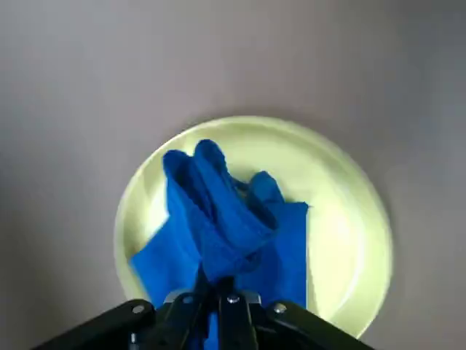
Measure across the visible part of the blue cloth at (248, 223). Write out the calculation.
Real size ≈ 9.2 cm
Edge pixels: (165, 223), (305, 223)
Size in the image = 305 - 165 = 140 px
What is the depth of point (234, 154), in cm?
19.5
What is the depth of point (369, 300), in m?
0.186
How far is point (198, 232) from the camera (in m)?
0.144
